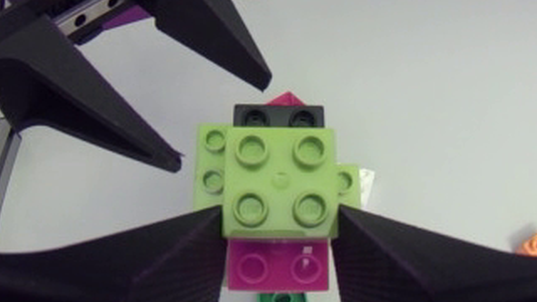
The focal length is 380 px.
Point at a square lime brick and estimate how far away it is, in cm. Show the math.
Location: (279, 190)
Opposite edges: (225, 182), (338, 182)
Size in pixels = 338 - 225 = 113 px
True size ≈ 3.1 cm
Depth = focal length × true size / size in pixels = 380 × 3.1 / 113 = 10.4 cm
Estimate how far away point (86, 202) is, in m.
0.315
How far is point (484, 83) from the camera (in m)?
0.375
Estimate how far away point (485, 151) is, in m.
0.311
